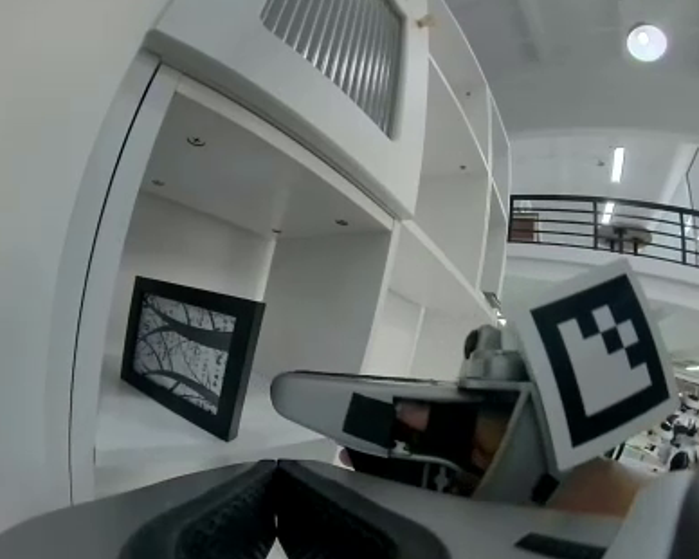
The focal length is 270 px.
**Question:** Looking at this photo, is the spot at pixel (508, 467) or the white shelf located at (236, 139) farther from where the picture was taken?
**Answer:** white shelf located at (236, 139)

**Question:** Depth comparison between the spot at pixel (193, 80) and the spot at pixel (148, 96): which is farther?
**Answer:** spot at pixel (193, 80)

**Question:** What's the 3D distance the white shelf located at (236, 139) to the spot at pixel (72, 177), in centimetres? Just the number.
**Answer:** 12.1

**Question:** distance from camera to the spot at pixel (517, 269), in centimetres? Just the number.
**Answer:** 352.5

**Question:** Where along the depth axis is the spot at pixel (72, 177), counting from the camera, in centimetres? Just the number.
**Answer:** 9.3

